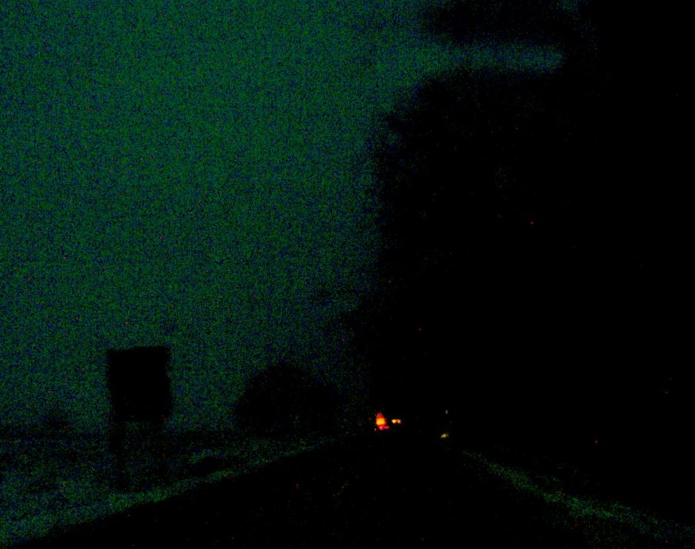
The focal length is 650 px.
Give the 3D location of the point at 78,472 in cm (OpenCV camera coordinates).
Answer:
(-857, 635, 2038)

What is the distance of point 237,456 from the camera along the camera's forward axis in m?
33.1

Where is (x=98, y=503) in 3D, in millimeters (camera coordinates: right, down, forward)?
(-5189, 4773, 13145)

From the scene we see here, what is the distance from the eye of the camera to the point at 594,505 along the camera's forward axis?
10.0 m

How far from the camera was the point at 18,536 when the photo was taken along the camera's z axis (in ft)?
28.0

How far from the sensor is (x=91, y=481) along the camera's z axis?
1681 cm

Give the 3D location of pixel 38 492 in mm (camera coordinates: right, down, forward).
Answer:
(-7282, 5175, 15032)

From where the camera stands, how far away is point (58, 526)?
9.23m

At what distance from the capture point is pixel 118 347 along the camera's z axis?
1830 centimetres

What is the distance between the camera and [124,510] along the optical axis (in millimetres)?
11315

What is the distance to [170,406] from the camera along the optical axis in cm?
1797

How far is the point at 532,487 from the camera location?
492 inches
